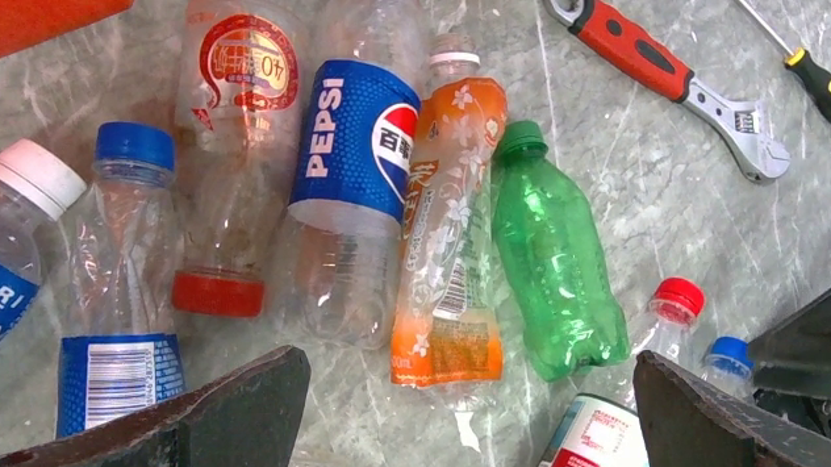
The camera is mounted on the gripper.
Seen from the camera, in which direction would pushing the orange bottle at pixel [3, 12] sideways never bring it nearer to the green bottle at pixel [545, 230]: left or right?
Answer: left
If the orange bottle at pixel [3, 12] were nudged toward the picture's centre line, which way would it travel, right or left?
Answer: right
